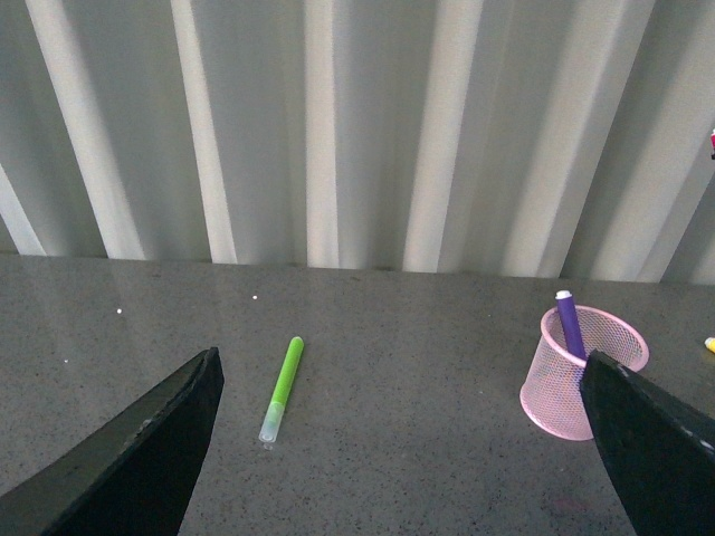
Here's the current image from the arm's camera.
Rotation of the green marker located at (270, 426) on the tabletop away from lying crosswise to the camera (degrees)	83
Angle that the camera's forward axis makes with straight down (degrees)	60
